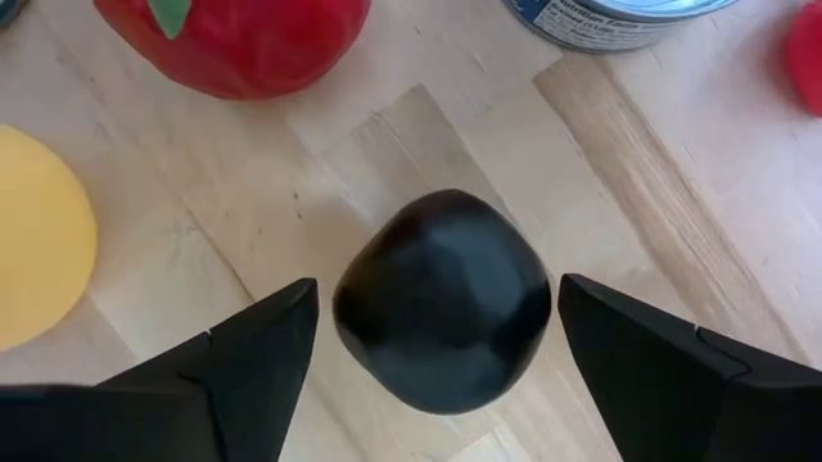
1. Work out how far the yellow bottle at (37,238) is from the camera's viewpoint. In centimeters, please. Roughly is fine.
11 cm
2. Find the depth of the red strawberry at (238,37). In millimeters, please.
84 mm
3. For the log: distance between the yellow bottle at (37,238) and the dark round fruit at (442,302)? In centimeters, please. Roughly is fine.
11 cm
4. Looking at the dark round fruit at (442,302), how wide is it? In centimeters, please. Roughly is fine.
5 cm
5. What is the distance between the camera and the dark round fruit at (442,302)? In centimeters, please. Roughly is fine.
9 cm
